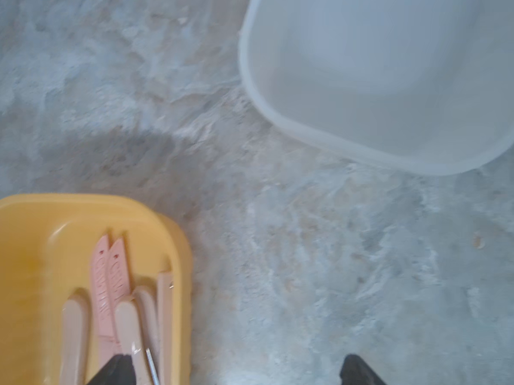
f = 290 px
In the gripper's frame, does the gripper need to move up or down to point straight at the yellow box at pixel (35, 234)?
down
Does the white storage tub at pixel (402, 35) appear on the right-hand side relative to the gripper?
yes
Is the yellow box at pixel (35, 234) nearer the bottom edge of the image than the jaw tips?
no
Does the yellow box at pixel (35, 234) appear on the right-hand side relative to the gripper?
no
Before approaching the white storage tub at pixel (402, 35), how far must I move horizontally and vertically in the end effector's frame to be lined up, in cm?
right 13.0 cm and up 9.4 cm
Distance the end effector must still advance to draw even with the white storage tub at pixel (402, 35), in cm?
roughly 19.7 cm
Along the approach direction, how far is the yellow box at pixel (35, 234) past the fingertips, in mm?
roughly 157 mm
